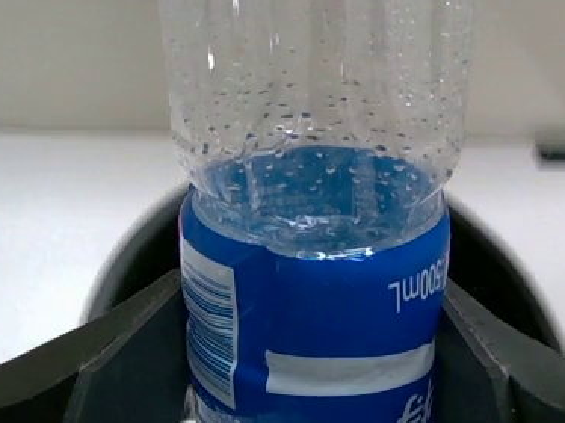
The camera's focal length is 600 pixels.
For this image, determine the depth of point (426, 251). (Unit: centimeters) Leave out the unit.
11.1
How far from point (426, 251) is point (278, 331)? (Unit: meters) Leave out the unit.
0.031
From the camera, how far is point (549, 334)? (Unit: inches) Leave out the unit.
13.2
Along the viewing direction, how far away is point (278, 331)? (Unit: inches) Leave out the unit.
4.2
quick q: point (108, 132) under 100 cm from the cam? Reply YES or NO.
YES
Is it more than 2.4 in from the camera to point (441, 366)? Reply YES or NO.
YES
